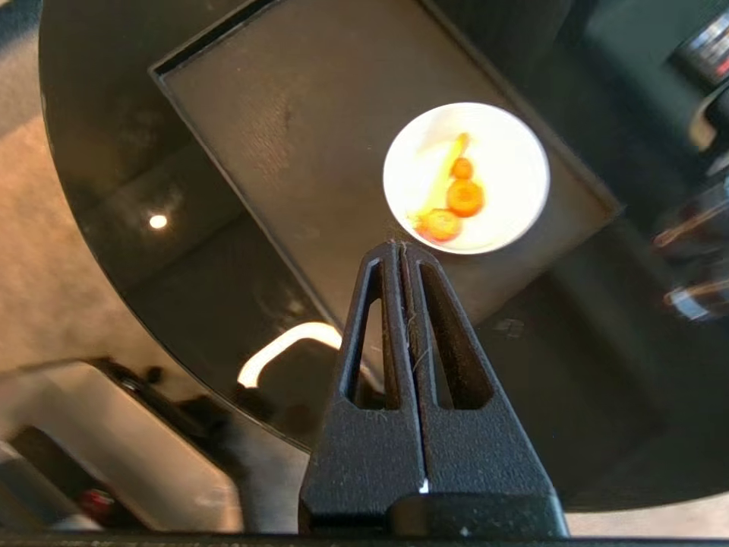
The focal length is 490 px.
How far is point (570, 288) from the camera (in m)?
0.407
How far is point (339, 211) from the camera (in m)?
0.430
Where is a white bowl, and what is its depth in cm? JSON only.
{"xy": [505, 150], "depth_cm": 39.8}
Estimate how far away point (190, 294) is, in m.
0.427
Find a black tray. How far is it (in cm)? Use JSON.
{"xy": [299, 84], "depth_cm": 45.8}
